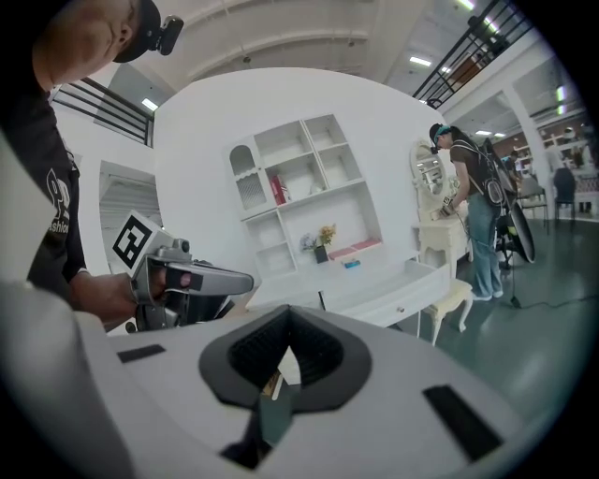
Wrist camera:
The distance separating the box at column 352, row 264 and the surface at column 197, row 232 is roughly 149 centimeters.
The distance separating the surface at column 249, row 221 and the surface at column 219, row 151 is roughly 90 centimeters.
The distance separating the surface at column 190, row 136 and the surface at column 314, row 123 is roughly 143 centimeters.
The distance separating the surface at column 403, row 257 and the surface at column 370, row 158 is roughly 103 centimeters.
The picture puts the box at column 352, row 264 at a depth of 81 centimeters.
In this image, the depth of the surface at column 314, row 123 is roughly 102 centimeters.
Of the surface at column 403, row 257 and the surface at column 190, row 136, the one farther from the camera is the surface at column 190, row 136.
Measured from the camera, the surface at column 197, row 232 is 133 centimeters away.
